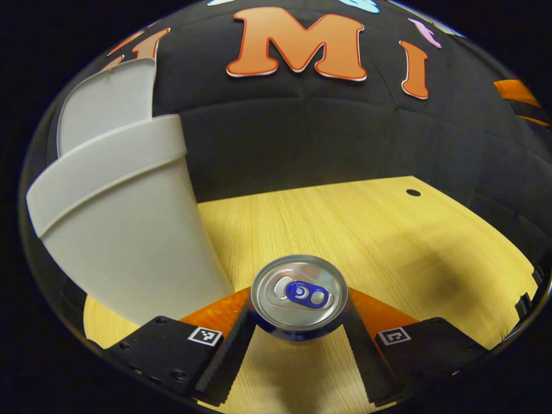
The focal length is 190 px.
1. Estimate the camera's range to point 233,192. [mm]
Its depth is about 546mm.
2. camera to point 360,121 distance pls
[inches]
Somewhere near 17.3in.
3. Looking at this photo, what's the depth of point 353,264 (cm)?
Looks like 29.7cm.
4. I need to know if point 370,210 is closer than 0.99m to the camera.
Yes
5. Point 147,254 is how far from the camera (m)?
About 0.152m.
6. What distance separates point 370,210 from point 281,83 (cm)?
Approximately 43.5cm.
